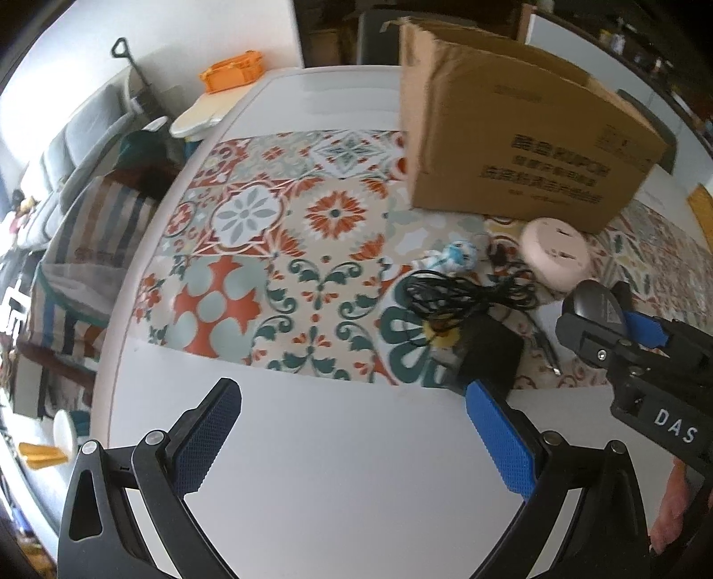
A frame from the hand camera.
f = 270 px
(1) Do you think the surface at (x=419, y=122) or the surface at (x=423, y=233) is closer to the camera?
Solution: surface at (x=419, y=122)
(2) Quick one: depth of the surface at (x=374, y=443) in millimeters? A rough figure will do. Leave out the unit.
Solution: 164
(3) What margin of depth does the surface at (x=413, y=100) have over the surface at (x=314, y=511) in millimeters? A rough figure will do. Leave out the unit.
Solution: 24
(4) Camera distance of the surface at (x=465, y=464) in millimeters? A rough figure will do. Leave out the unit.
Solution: 152
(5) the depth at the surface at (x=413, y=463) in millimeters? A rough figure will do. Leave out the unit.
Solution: 156
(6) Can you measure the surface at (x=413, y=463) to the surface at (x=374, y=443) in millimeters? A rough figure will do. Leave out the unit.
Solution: 31
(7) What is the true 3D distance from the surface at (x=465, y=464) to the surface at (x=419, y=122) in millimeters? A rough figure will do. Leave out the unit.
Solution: 238
